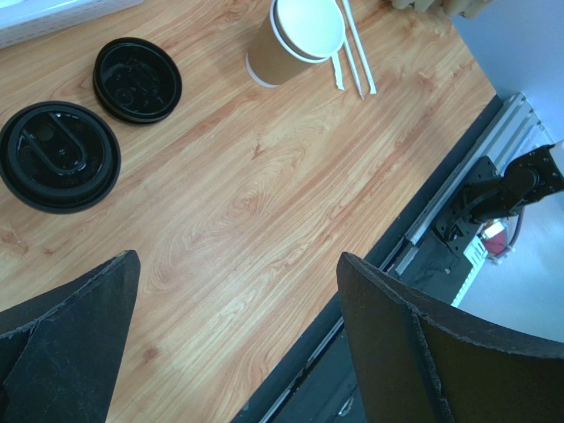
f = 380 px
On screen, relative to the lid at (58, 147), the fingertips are lower.
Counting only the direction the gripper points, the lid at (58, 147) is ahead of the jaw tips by 14.1 centimeters.
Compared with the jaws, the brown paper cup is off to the right.
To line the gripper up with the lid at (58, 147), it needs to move 13.8 centimeters to the left.
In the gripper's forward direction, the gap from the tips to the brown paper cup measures 33.6 centimeters.
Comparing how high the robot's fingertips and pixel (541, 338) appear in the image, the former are higher.
